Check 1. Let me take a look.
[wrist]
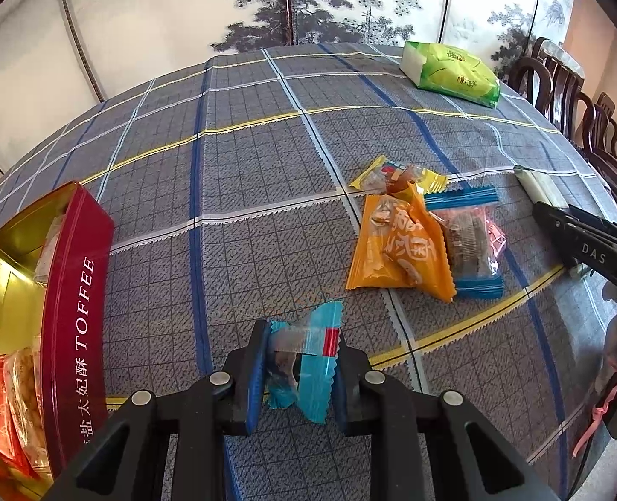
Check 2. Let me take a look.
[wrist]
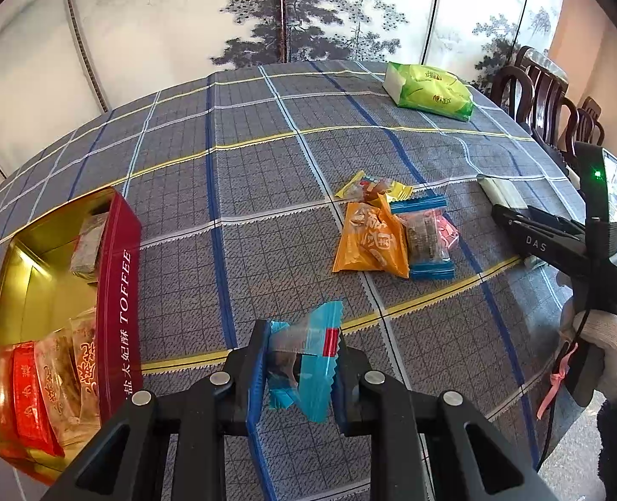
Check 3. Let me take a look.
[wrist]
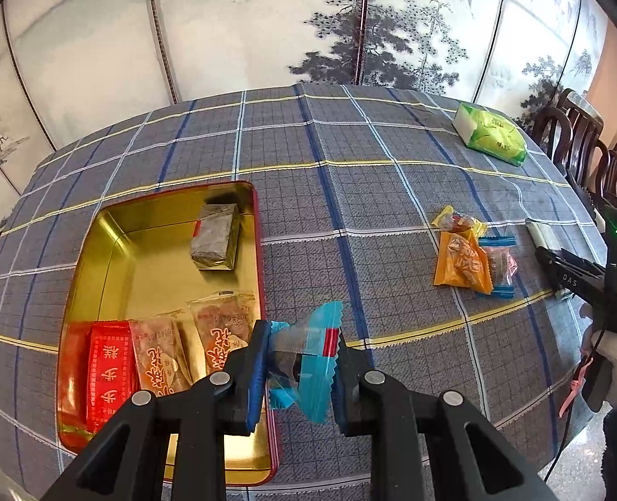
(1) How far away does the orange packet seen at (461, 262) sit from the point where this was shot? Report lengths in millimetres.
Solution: 215mm
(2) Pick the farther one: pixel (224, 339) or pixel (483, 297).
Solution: pixel (483, 297)
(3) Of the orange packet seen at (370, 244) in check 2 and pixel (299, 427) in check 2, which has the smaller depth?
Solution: pixel (299, 427) in check 2
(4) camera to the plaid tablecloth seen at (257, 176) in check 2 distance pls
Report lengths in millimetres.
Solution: 242mm
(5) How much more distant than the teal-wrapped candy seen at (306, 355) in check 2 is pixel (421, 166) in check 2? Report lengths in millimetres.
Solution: 179mm
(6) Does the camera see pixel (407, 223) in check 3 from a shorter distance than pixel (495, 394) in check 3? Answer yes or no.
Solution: no
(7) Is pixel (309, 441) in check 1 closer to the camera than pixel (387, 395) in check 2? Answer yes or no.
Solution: no
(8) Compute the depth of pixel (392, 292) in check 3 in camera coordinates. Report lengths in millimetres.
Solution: 221mm
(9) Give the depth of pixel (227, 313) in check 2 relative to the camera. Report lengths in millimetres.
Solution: 169mm
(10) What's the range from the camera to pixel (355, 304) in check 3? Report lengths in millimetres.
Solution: 213mm
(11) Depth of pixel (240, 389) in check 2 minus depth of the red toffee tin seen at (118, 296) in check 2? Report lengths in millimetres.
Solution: -74mm
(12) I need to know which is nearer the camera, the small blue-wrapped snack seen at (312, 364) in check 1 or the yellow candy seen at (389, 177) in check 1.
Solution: the small blue-wrapped snack
